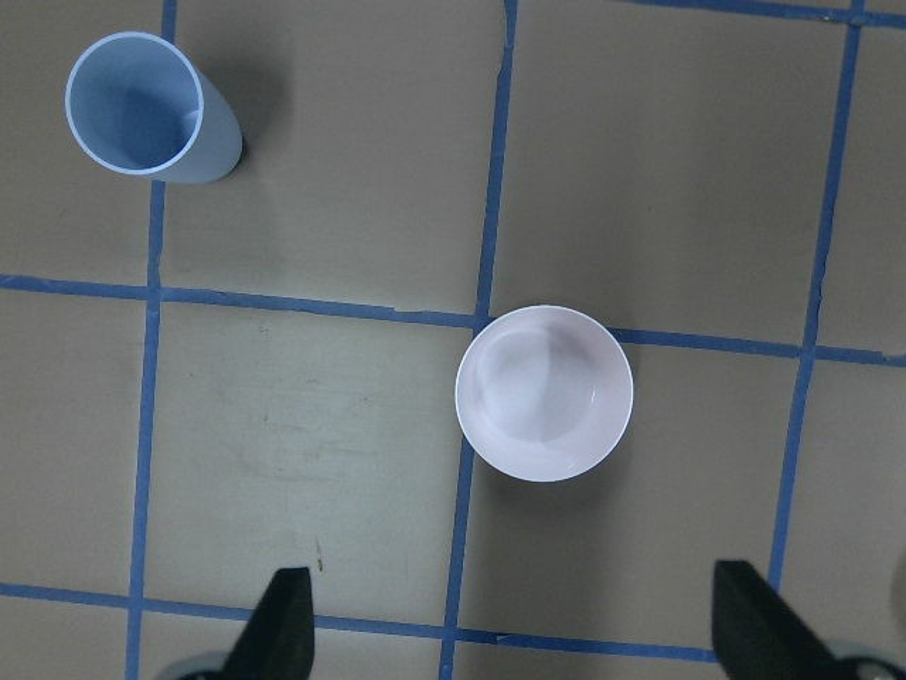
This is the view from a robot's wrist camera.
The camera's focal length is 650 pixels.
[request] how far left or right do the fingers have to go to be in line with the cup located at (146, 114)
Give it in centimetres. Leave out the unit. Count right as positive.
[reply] -22.4
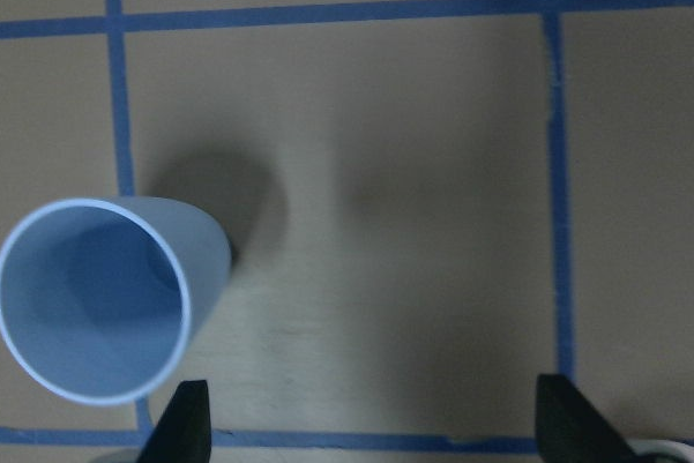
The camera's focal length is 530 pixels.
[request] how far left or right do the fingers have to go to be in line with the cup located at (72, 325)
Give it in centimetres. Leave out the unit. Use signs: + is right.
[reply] -12.8
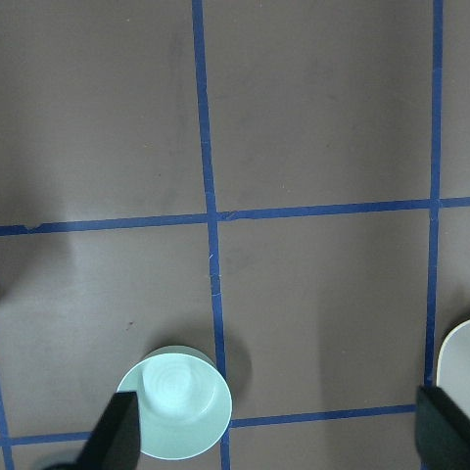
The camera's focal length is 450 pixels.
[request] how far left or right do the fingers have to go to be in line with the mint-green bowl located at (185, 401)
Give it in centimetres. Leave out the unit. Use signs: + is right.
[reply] -7.6
